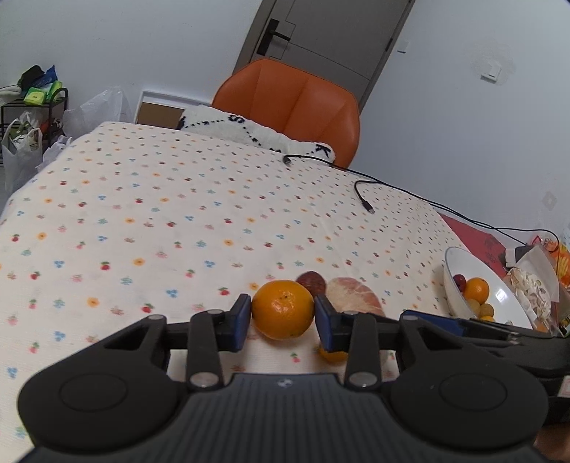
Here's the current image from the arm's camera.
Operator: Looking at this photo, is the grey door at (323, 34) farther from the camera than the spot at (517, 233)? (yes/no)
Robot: Yes
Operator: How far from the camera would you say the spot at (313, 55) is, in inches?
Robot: I'd estimate 54.0 in.
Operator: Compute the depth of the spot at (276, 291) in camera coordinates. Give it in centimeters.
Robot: I'd estimate 14.9 cm.
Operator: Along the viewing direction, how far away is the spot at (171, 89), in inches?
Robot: It's 51.6 in away.
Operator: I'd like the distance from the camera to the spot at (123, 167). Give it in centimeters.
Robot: That's 25.6 cm.
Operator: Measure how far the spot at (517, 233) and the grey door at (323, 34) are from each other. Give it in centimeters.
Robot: approx 145.0 cm
